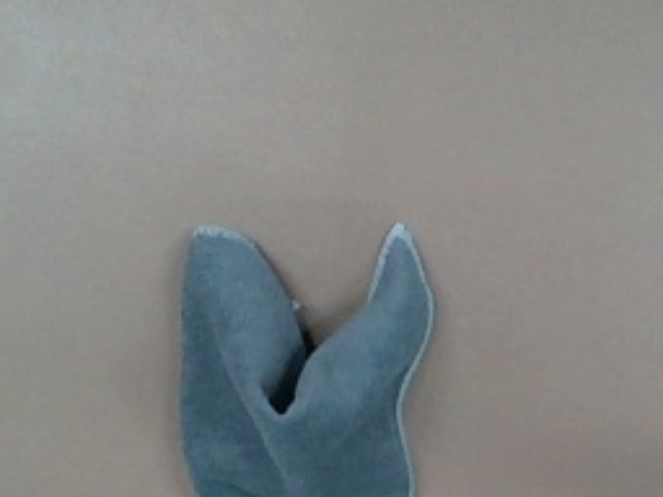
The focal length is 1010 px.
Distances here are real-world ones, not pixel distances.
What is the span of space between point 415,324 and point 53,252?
7.90 inches

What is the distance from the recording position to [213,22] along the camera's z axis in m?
0.547

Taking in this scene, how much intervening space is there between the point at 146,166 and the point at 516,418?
24.3 centimetres

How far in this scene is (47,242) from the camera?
55.6 cm

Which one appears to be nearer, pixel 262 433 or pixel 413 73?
pixel 262 433

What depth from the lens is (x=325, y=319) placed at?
21.73 inches

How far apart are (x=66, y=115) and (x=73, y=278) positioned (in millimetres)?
86

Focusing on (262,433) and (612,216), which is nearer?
(262,433)

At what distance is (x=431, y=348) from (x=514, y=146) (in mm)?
117

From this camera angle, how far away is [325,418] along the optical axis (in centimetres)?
47.2

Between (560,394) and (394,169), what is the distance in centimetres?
15.4

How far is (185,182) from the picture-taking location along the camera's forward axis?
1.810 feet

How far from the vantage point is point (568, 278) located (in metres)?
0.544

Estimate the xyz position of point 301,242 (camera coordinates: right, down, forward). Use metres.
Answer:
(-0.016, -0.002, 0.550)

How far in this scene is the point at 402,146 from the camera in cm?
54.5

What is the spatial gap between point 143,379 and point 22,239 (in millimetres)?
99

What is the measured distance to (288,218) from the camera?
1.805 feet

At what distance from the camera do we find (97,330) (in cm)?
55.8

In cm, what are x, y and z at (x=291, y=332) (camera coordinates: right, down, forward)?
(-2.0, 4.4, 51.5)

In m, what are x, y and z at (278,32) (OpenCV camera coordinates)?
(-0.027, -0.111, 0.545)

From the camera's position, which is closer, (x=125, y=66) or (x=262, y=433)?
(x=262, y=433)
